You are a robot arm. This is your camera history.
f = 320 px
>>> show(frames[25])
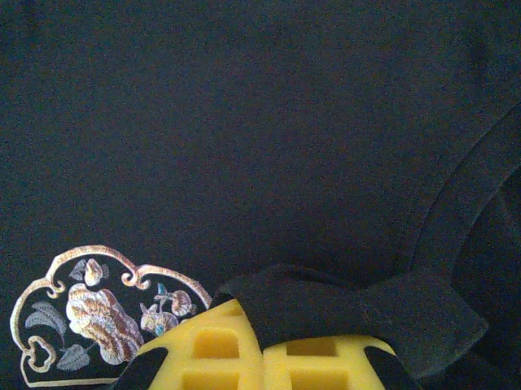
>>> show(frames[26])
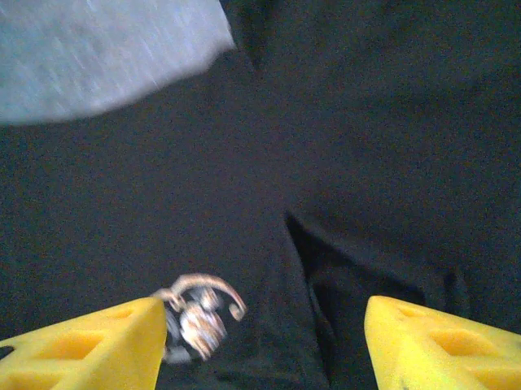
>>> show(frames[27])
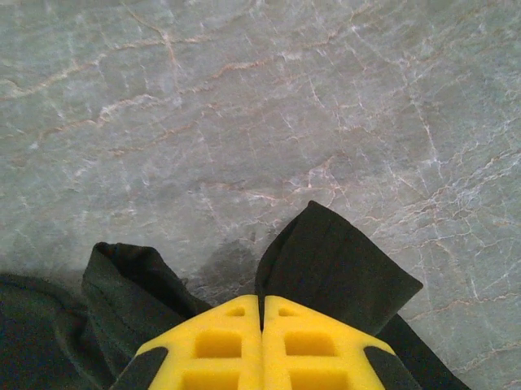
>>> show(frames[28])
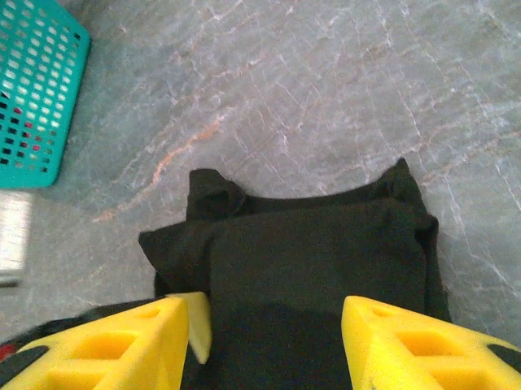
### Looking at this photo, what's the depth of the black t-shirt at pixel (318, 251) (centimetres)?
16.1 cm

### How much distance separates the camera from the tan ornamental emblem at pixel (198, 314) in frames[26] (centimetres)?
21.5 cm

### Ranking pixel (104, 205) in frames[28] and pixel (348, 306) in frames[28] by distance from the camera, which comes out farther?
pixel (104, 205) in frames[28]

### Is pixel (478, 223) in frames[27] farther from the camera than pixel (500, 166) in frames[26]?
yes

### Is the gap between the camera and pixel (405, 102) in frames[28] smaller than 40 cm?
yes

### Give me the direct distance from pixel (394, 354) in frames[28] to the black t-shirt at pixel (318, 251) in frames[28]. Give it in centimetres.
10.0 cm

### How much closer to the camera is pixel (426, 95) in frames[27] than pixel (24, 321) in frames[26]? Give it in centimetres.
10.4 cm

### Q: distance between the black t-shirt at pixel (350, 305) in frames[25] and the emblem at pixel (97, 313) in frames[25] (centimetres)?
14.2 cm

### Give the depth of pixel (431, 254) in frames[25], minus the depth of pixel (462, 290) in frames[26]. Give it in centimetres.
-2.9 cm

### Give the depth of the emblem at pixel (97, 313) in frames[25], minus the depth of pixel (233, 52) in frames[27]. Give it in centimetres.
-4.1 cm

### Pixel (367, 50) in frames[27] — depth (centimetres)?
19.7 cm

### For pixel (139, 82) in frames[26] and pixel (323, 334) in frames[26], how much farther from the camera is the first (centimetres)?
7.1 cm

